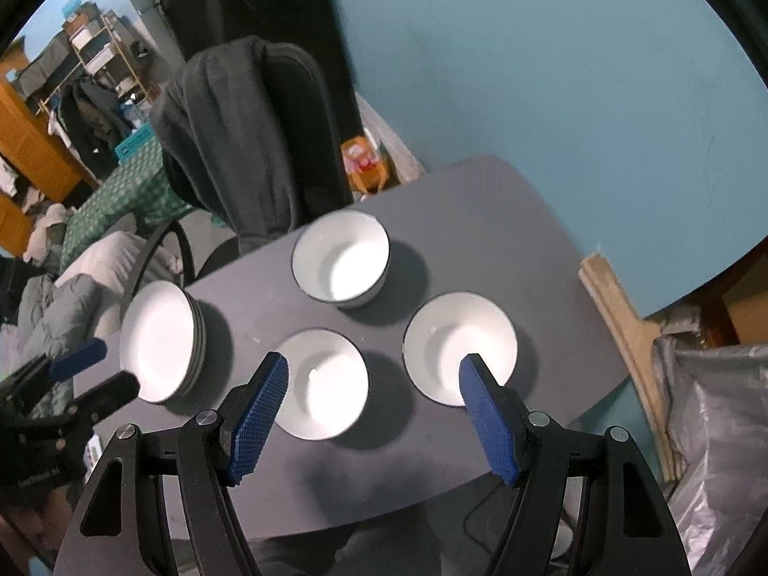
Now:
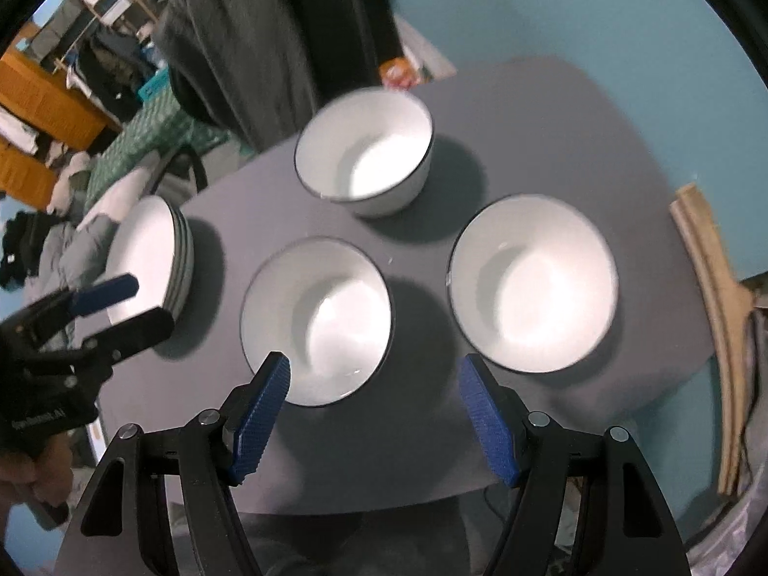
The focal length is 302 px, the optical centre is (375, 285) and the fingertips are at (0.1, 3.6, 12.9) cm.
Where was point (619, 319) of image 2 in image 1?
[534, 363]
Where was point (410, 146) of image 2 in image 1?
[374, 253]
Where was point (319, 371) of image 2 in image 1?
[315, 418]
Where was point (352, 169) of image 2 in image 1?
[331, 271]
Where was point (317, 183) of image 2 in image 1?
[308, 286]
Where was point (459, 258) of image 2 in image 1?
[410, 338]
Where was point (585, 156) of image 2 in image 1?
[508, 244]
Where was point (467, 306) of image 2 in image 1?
[418, 367]
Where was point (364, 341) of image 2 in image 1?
[349, 395]
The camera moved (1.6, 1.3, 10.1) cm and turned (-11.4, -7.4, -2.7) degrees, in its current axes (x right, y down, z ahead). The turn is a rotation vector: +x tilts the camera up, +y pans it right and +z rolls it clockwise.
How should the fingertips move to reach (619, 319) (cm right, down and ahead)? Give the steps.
In image 1: (534, 363)
Lens distortion: too large to triangulate
Estimated depth ~ 18.5 cm
Right of the camera ~ 19.8 cm
Down from the camera ~ 2.8 cm
From the fingertips = (right, down, depth) - fingertips = (19.8, 2.8, 18.5) - (0.1, 3.6, 12.9) = (19.7, -0.8, 5.6) cm
Would the fingertips close on that exact spot? no
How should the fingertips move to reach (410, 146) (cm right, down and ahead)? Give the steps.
In image 1: (374, 253)
Lens distortion: too large to triangulate
Estimated depth ~ 23.5 cm
Right of the camera ~ 3.0 cm
Down from the camera ~ -11.7 cm
From the fingertips = (right, down, depth) - fingertips = (3.0, -11.7, 23.5) - (0.1, 3.6, 12.9) = (2.9, -15.3, 10.6) cm
Would the fingertips close on that exact spot? no
